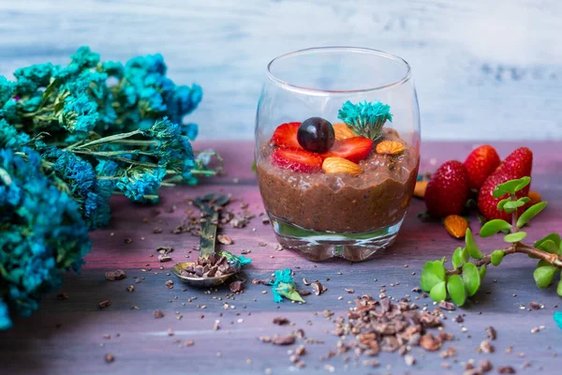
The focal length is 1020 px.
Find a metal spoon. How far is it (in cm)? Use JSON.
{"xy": [206, 243], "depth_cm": 47.9}
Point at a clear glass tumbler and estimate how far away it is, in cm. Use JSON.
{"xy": [337, 150], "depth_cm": 45.3}
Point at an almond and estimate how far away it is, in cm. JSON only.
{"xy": [341, 166], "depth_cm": 44.2}
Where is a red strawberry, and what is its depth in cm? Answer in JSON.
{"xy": [502, 175], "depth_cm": 49.5}
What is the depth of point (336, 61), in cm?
49.9
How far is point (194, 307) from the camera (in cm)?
43.3
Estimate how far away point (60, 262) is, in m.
0.417
